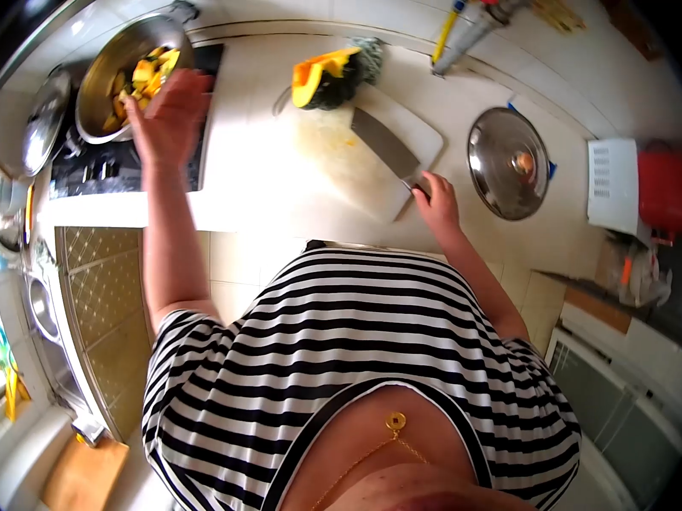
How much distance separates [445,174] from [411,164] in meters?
0.159

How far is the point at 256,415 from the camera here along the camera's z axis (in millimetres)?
151

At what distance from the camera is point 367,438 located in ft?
0.463

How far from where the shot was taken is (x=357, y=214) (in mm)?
579

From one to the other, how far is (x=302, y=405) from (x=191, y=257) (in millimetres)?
274

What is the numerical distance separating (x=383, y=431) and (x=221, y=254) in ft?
4.278

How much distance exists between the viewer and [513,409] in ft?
0.476

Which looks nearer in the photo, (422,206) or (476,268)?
(476,268)

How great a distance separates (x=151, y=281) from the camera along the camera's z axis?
0.296 meters

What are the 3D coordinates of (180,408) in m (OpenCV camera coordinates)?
(-0.122, 0.117, 0.148)

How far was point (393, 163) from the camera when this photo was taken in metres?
0.548

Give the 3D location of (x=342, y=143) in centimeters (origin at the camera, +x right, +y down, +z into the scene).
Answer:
(0.5, -24.7, 53.7)

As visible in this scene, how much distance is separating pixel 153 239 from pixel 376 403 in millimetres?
336

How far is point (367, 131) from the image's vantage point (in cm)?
53.3

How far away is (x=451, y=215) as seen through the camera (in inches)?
18.55

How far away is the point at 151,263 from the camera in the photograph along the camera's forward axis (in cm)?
29.4

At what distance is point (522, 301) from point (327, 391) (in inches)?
73.36

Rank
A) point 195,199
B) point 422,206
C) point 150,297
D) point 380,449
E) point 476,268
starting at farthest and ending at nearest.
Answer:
1. point 195,199
2. point 422,206
3. point 476,268
4. point 150,297
5. point 380,449

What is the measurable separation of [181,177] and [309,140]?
1.024 feet

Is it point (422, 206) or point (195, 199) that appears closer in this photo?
point (422, 206)

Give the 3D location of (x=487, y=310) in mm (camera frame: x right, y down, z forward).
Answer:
(220, 78, 339)

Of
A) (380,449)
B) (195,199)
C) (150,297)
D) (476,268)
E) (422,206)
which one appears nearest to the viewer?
(380,449)
